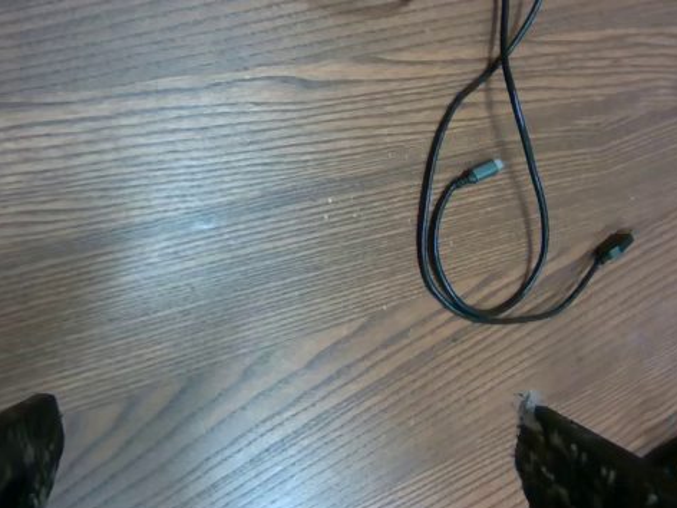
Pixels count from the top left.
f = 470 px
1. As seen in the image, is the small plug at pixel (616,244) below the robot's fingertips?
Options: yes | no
no
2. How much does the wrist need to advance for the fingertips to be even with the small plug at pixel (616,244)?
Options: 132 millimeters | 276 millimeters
276 millimeters
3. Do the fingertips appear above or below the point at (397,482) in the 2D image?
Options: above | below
above
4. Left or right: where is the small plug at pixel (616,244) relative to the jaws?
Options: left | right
right
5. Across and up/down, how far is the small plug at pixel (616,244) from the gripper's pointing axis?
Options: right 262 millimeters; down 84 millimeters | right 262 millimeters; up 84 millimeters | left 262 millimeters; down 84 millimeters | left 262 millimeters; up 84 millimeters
right 262 millimeters; down 84 millimeters
